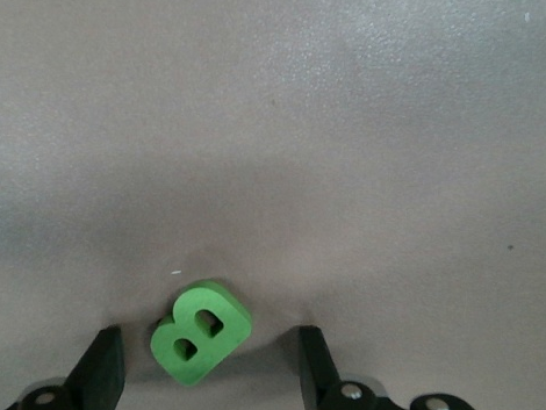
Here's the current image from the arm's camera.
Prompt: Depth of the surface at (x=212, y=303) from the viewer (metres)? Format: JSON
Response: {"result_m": 0.144}

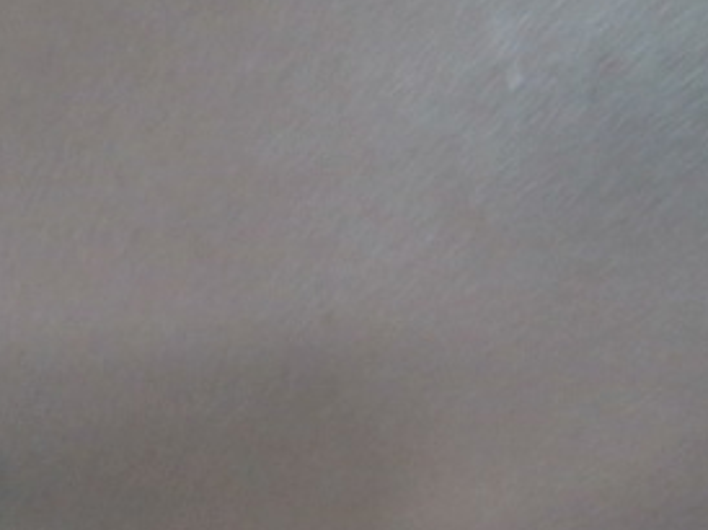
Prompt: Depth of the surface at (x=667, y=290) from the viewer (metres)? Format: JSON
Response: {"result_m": 0.167}

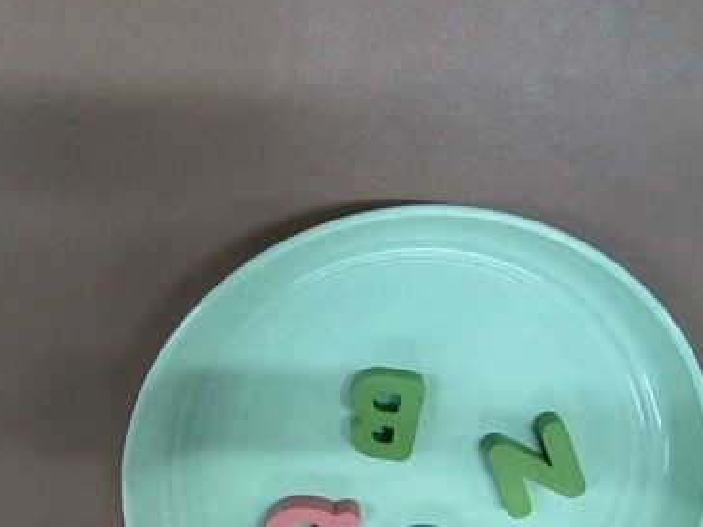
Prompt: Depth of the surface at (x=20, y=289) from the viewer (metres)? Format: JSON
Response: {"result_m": 0.247}

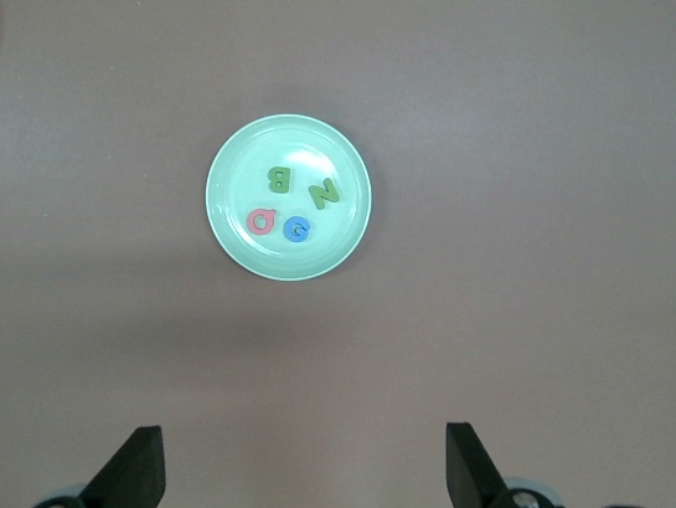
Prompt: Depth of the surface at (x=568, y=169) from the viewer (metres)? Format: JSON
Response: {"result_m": 0.600}

